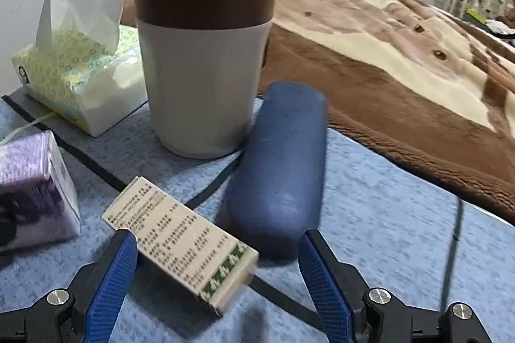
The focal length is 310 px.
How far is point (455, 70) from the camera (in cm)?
52.0
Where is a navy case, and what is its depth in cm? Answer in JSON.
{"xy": [280, 172], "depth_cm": 18.0}
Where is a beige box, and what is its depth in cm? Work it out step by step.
Location: (180, 240)
Edges: (159, 270), (200, 215)
Size in the image = sqrt((200 - 159)**2 + (270 - 215)**2) = 69 px
Real size ~ 3.1 cm
Distance = focal length * real size / size in the image = 310 * 3.1 / 69 = 13.9 cm
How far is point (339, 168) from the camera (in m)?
0.225
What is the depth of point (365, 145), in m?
0.251
